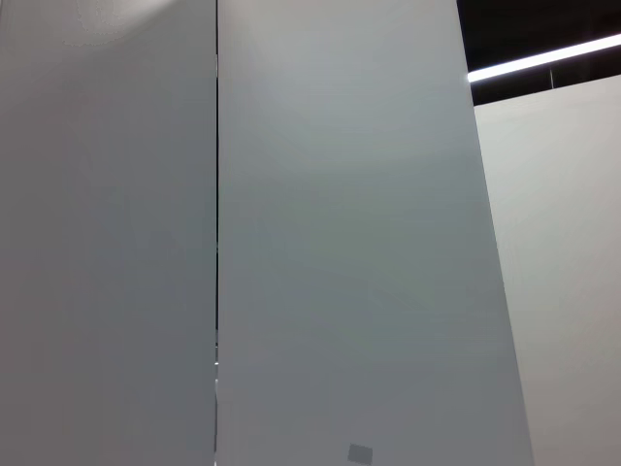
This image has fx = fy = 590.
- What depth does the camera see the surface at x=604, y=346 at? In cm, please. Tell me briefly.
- The depth is 185.0 cm.
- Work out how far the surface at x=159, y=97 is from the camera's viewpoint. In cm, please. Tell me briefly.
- Approximately 84.3 cm.
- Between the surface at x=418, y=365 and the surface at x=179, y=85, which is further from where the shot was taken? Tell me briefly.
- The farther one is the surface at x=179, y=85.
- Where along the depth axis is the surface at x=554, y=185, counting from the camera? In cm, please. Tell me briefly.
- The surface at x=554, y=185 sits about 210.2 cm away.
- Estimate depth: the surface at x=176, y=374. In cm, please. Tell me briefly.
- I'd estimate 75.6 cm.
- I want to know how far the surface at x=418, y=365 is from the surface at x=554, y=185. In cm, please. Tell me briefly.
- Straight line: 159.1 cm.
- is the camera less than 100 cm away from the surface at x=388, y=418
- yes
